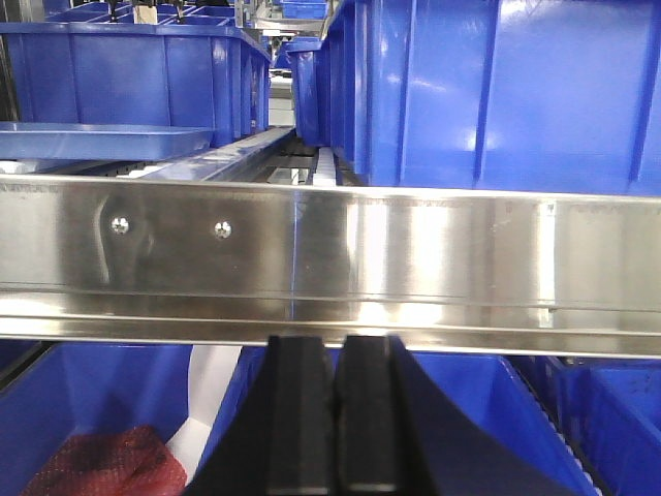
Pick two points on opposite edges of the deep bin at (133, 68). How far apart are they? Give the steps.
Real span ≈ 13.2 cm
Edge pixels: (127, 123), (139, 25)
Span in the image = √((139 - 127)² + (123 - 25)²) = 99 px
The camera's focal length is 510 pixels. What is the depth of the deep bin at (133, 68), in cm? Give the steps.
Depth = focal length × real span / span in the image = 510 × 13.2 / 99 = 68.0 cm
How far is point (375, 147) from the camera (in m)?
0.367
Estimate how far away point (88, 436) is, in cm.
88.7
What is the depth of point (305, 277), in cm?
29.1
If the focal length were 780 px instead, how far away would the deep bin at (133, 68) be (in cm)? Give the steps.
Depth = focal length × real span / span in the image = 780 × 13.2 / 99 = 104.0 cm
